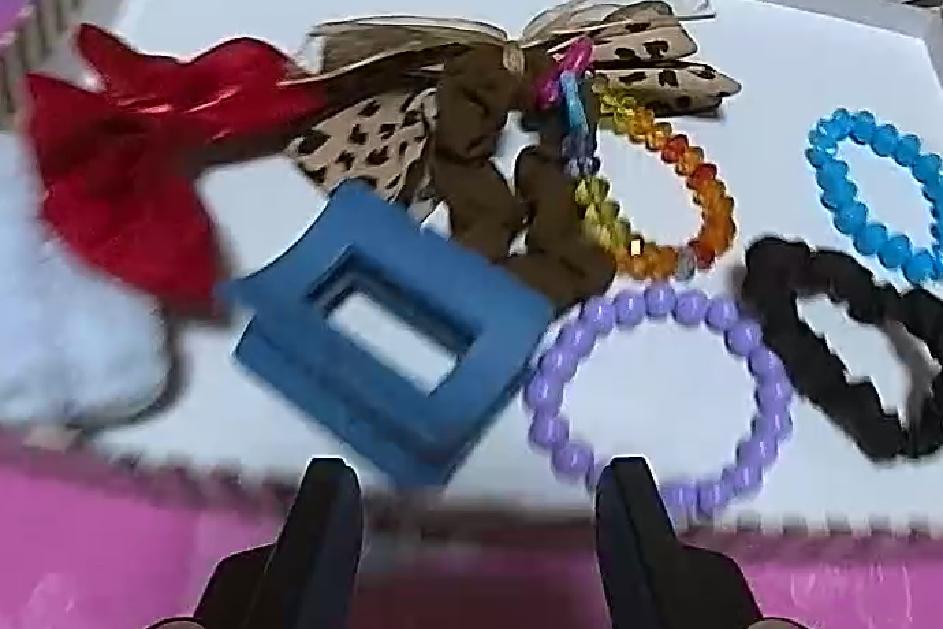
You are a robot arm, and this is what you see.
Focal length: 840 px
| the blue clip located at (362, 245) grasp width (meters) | 0.06 |
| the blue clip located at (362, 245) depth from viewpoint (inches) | 8 |
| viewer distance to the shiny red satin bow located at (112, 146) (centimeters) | 19 |
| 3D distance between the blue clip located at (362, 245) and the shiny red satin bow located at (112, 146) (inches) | 3 |
